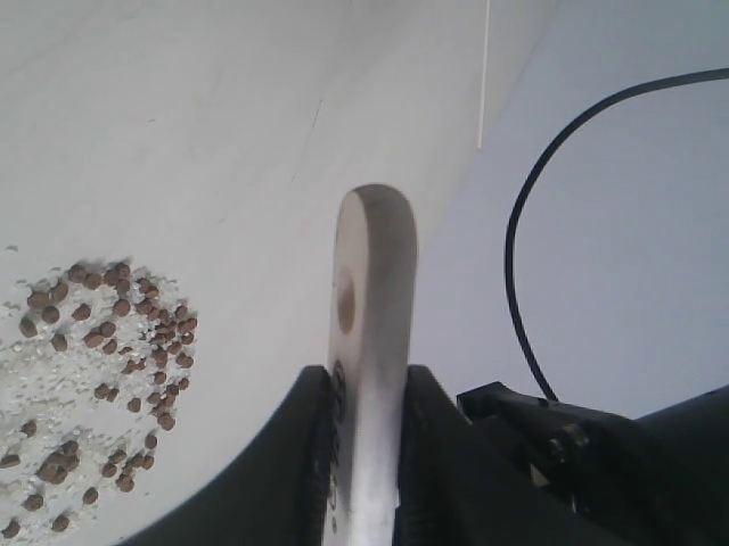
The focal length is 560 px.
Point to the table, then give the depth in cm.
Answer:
[228, 102], 30.8 cm

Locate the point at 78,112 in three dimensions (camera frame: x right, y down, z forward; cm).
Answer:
(-11.5, -5.6, 22.8)

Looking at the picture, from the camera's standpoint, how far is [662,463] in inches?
5.16

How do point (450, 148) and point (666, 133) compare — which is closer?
point (450, 148)

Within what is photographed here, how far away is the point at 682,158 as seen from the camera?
0.813m

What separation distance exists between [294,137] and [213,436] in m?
0.221

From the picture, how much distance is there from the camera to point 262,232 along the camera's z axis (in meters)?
0.380

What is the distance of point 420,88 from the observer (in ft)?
1.835

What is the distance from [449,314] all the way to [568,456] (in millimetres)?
561

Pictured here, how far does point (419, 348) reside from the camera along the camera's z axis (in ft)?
2.225

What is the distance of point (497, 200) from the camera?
0.804 m

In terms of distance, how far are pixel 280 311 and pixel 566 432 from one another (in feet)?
1.029

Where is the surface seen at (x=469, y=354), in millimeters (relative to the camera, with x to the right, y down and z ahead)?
(128, 122, 668)

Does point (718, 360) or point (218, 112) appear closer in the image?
point (218, 112)

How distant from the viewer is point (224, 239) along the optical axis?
1.129ft

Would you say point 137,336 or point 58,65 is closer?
point 58,65

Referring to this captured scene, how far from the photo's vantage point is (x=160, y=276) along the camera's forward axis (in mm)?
302
